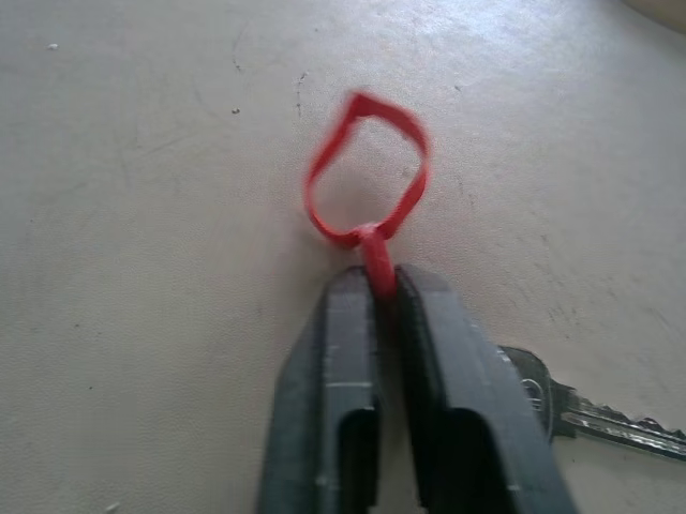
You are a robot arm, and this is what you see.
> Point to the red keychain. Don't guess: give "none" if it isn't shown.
(366, 170)
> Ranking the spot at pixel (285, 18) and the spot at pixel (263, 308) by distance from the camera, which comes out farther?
the spot at pixel (285, 18)
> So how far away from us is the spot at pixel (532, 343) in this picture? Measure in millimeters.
around 104mm
